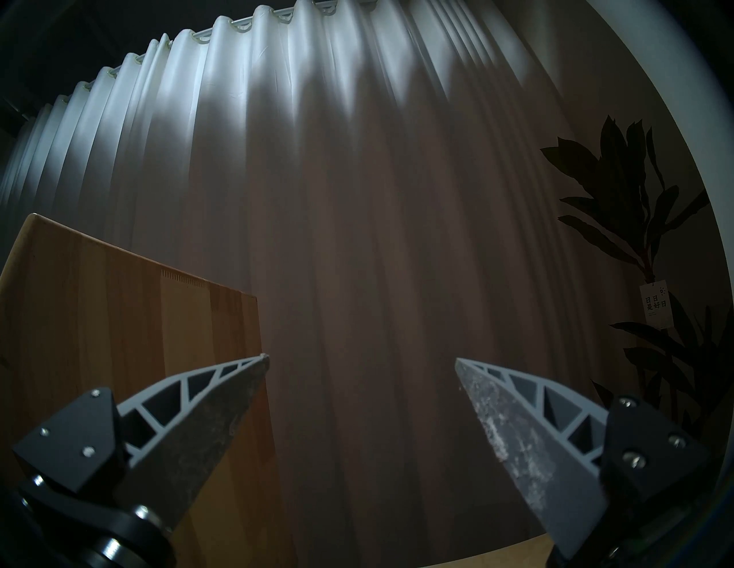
### Which is closer to where the photo was taken from, the spot at (509, 21) or the spot at (272, 142)? Tell me briefly.
The spot at (272, 142) is nearer the lens.

### Measure the spot at (239, 272) to the spot at (509, 21), straight line. Tell me briefly.
The distance is about 1841 millimetres.

### Give the depth of the spot at (447, 91) relative to the camera. Tell me briefly.
Close to 1041 millimetres.

### Okay, how far behind the spot at (239, 272) does the spot at (291, 76) sit? Tell me briefly.
Around 192 millimetres, I think.

### How much distance lies between the spot at (272, 142) and the spot at (447, 91), point to point? Tell me briefly.
Approximately 728 millimetres.

### Find the distance between the spot at (377, 402) and the camera. Tell me briefly.
It's 800 millimetres away.

